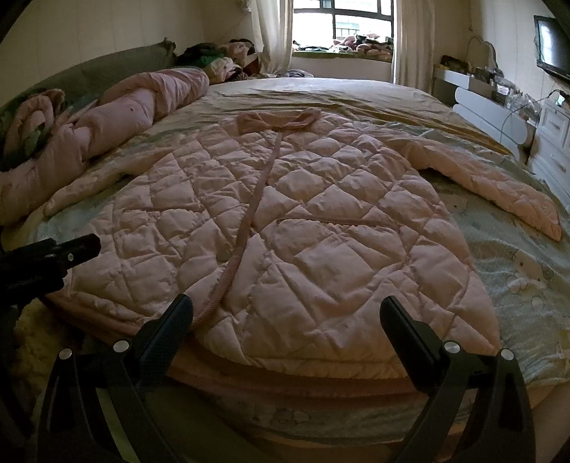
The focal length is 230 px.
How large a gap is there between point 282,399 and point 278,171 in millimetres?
300

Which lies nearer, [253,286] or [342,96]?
[253,286]

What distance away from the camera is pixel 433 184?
33.6 centimetres

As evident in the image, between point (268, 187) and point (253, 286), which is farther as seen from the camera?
point (268, 187)

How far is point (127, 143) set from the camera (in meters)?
0.733

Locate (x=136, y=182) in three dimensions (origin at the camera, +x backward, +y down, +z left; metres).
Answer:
(-0.366, -0.092, 0.282)

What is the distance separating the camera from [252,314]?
6.76 inches

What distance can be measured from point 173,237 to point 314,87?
117.9cm

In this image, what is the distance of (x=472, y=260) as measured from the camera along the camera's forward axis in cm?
21.5

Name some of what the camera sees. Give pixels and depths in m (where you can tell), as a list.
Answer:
- wall TV [559, 54]
- large pink quilted coat [288, 227]: 0.246 m
- window [345, 20]
- headboard [100, 69]
- bed sheet [532, 280]

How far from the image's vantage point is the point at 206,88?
120.1cm

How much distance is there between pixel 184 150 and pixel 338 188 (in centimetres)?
36.6

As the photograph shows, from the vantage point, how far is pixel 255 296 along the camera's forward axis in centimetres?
18.3

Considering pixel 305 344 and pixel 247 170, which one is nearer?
pixel 305 344

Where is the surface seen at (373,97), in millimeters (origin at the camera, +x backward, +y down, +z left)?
(-857, -602, -398)

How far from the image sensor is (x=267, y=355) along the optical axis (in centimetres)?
15.9

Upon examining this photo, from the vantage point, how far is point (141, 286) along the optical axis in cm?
18.5

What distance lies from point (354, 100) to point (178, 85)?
2.895ft
